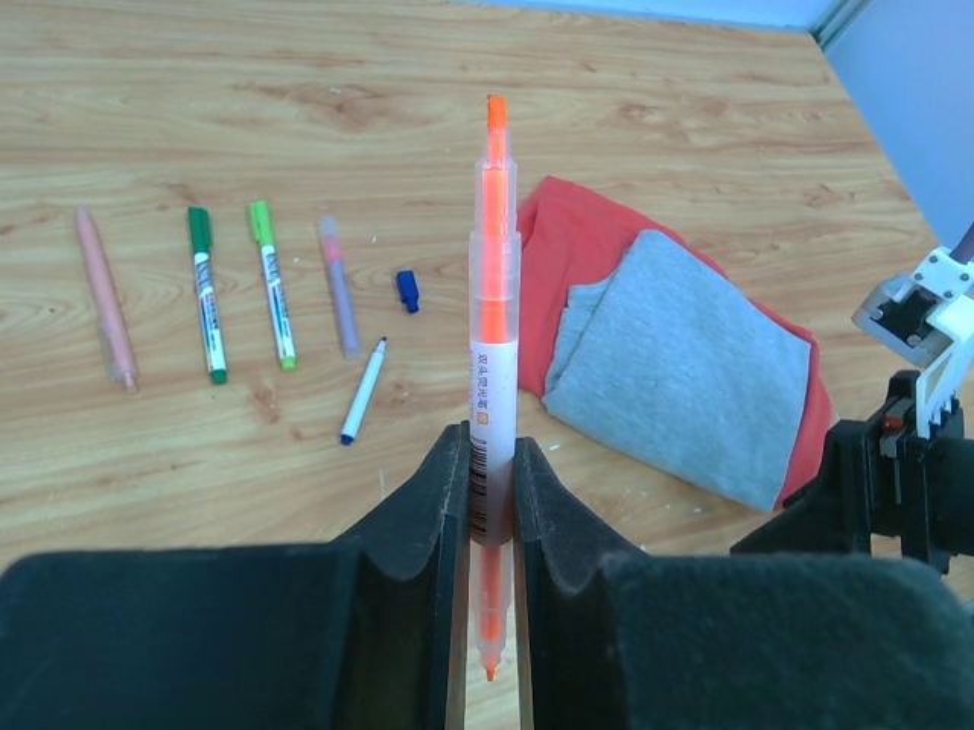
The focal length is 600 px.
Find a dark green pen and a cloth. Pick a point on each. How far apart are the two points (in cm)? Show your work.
Dark green pen: at (201, 236), depth ≈ 42.7 cm
Cloth: at (664, 373), depth ≈ 46.3 cm
Gap across the image ≈ 35.8 cm
Depth gap = 46.3 - 42.7 = 3.6 cm
Total distance = sqrt(gap across the image^2 + depth gap^2) = sqrt(35.8^2 + 3.6^2) = 36.0 cm
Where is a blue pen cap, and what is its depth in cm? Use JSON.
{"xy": [407, 285], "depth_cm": 45.9}
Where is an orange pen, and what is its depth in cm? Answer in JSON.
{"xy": [495, 239], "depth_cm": 11.1}
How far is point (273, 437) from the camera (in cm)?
39.4
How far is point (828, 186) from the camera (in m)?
0.692
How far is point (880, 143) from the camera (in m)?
0.810
